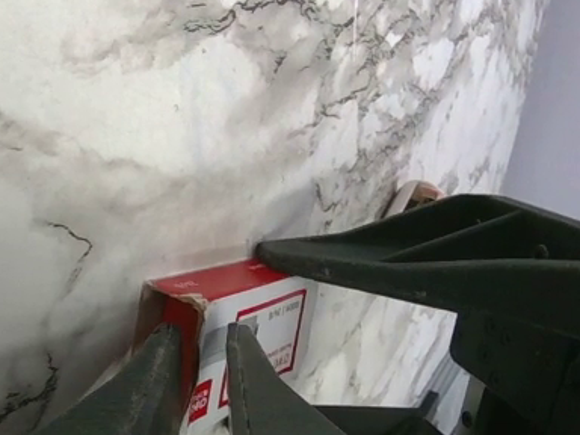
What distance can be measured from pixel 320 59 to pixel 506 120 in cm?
48.9

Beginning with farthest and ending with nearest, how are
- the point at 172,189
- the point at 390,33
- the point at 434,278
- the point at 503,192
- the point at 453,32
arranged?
1. the point at 503,192
2. the point at 453,32
3. the point at 390,33
4. the point at 434,278
5. the point at 172,189

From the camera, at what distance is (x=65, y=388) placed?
13.1 centimetres

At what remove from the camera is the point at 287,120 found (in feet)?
0.655

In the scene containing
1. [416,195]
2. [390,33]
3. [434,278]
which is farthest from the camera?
[416,195]

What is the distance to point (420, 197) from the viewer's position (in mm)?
336

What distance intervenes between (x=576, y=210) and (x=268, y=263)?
66.2 cm

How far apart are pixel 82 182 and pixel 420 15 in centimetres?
21.9

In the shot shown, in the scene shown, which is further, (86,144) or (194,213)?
(194,213)

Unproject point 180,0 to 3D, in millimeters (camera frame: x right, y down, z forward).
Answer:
(-23, -45, 137)

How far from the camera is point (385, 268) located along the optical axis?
18.0cm

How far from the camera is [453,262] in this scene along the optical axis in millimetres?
179

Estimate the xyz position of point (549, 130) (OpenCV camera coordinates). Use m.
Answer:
(0.289, -0.097, 0.767)

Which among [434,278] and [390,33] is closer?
[434,278]

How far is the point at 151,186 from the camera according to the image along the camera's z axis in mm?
143

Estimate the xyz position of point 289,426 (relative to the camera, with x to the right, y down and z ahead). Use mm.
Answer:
(0, 28, 85)

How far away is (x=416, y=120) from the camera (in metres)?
0.339

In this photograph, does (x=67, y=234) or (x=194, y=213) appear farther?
(x=194, y=213)

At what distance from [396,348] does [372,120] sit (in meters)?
0.214

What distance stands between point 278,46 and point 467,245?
0.080 meters

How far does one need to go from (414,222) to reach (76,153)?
0.126 metres

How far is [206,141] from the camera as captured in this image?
0.159 metres

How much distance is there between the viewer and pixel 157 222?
148 millimetres
